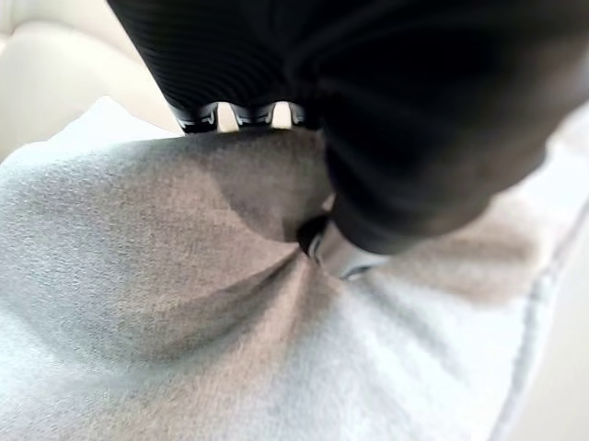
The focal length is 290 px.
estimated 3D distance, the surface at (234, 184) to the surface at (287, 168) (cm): 2.5
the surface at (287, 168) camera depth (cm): 12.0
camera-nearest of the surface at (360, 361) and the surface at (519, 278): surface at (360, 361)
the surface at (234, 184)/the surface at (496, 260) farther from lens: surface at (496, 260)
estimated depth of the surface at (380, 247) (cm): 8.6
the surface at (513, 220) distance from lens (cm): 18.5
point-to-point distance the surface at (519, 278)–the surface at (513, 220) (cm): 3.9
